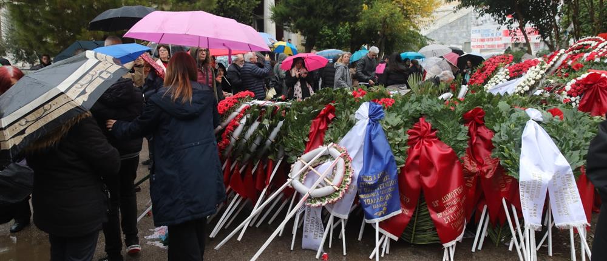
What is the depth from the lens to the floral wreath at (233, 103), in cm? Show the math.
Opposite edges: (218, 112), (253, 92)
Actual span across the view: about 40.5 cm
Apparent span = sqrt((253 - 218)^2 + (112 - 92)^2) = 40 px
Focal length: about 440 px
Depth = focal length * actual span / apparent span = 440 * 40.5 / 40 = 445.5 cm
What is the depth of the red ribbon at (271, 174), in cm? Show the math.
Opposite edges: (278, 160), (267, 185)
Actual span across the view: about 26.1 cm
Apparent span = sqrt((278 - 267)^2 + (185 - 160)^2) = 27 px
Depth = focal length * actual span / apparent span = 440 * 26.1 / 27 = 425.3 cm
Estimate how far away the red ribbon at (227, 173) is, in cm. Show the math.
Opposite edges: (228, 158), (226, 188)
Actual span across the view: about 30.5 cm
Apparent span = sqrt((228 - 226)^2 + (188 - 158)^2) = 30 px
Depth = focal length * actual span / apparent span = 440 * 30.5 / 30 = 447.3 cm
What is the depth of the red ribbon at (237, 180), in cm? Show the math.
Opposite edges: (237, 164), (242, 196)
Actual span across the view: about 32.1 cm
Apparent span = sqrt((242 - 237)^2 + (196 - 164)^2) = 32 px
Depth = focal length * actual span / apparent span = 440 * 32.1 / 32 = 441.4 cm
